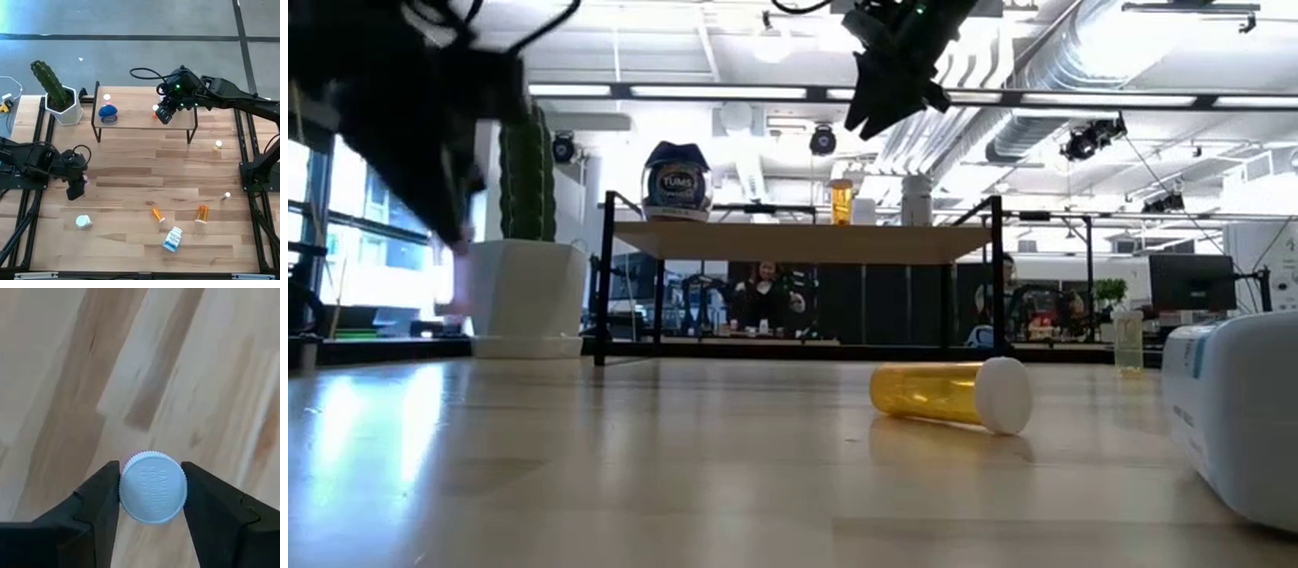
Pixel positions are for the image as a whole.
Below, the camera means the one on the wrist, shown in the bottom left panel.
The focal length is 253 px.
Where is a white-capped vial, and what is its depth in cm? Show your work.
Position in the image: (151, 486)
Edge pixels: (150, 524), (156, 452)
Span in pixels = sqrt((156 - 150)^2 + (524 - 452)^2) = 72 px
Actual span ≈ 2.7 cm
Depth = focal length * actual span / span in pixels = 253 * 2.7 / 72 = 9.5 cm
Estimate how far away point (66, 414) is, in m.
0.19
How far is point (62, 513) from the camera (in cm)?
6.2
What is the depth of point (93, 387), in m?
0.20
